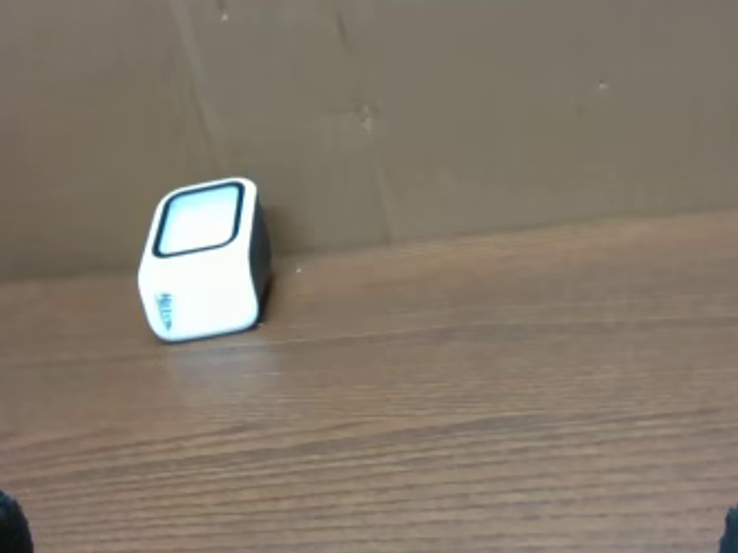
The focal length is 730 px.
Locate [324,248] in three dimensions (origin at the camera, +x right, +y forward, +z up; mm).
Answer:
(-41, 683, 26)

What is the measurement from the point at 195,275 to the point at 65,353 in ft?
0.480

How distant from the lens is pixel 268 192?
26.37 inches

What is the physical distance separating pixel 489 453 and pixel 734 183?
13.34 inches

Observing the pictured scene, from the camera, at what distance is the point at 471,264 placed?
587 mm

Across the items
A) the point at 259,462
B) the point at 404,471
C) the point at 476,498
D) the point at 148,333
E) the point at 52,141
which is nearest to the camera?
the point at 476,498

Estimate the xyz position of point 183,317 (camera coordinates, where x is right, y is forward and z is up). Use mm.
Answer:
(-142, 559, -31)

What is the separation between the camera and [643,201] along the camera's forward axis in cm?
59.0

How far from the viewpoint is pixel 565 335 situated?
46.3cm

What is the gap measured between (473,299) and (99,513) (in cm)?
28.4

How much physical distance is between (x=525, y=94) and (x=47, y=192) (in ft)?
1.581

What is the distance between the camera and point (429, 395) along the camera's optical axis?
0.437 m

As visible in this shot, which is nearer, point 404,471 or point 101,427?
point 404,471

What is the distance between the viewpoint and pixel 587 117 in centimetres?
57.0

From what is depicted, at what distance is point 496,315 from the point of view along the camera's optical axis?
0.504m

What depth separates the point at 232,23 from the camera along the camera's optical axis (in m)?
0.604

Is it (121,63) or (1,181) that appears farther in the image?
(1,181)

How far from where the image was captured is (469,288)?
0.548m

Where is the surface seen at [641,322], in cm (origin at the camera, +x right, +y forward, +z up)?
(17.3, 45.7, -2.9)

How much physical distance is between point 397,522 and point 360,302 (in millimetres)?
240

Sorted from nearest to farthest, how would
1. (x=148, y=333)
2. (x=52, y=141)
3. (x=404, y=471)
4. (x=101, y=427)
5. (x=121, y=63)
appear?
(x=404, y=471), (x=101, y=427), (x=148, y=333), (x=121, y=63), (x=52, y=141)

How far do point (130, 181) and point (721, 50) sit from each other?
52.7 centimetres

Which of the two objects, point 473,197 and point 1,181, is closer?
point 473,197
